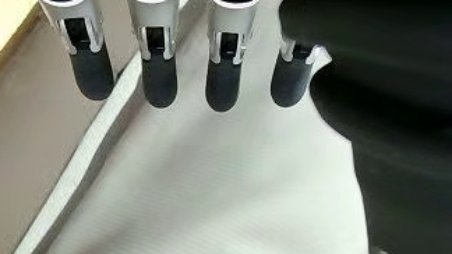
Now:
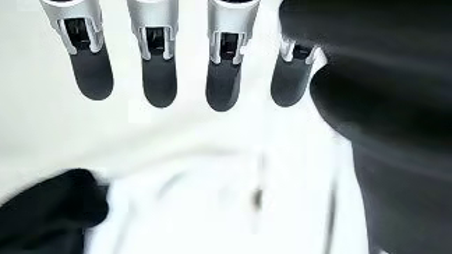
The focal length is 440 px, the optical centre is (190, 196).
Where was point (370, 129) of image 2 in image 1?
on the gripper
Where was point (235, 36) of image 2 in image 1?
on the gripper
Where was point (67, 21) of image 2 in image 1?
on the gripper
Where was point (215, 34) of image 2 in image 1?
on the gripper
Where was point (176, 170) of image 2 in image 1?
out of view
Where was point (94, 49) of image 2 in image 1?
on the gripper
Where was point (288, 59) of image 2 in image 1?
on the gripper
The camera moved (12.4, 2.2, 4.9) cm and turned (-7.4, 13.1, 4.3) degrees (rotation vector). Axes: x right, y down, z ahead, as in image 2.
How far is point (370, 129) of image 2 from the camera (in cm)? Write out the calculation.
In image 1: it moves with the camera, so can't triangulate
Estimated depth ≈ 6.0 cm
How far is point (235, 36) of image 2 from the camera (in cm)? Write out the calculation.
In image 1: it moves with the camera, so can't triangulate
Estimated depth ≈ 15.3 cm
